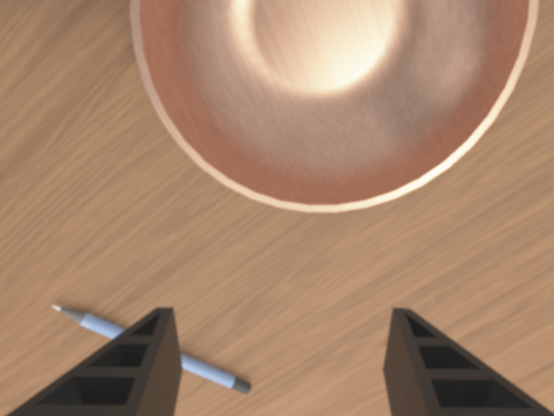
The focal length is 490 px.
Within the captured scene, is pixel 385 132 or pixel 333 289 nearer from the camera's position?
pixel 385 132

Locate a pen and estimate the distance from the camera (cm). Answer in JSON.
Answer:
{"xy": [187, 361], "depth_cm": 28.2}

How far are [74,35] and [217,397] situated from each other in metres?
0.221

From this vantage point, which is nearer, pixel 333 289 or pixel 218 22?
pixel 218 22

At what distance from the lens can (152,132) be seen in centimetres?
22.1

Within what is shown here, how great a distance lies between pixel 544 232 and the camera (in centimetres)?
25.6

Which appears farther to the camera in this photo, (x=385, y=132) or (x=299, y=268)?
(x=299, y=268)

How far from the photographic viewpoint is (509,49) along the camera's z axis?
17.7 centimetres

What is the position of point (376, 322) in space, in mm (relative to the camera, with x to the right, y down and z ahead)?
(57, 66, 281)

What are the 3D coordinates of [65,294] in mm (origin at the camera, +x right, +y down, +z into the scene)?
(-113, 46, 262)

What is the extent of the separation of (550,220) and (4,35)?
26.7cm

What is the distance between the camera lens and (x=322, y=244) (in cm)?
25.3

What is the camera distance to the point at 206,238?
24.9 centimetres

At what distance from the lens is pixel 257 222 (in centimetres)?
24.5

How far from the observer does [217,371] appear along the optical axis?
28.8 centimetres

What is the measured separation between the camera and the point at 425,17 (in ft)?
0.643

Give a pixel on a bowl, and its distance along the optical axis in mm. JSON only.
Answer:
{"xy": [330, 74], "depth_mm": 208}

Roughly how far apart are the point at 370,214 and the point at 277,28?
0.330ft
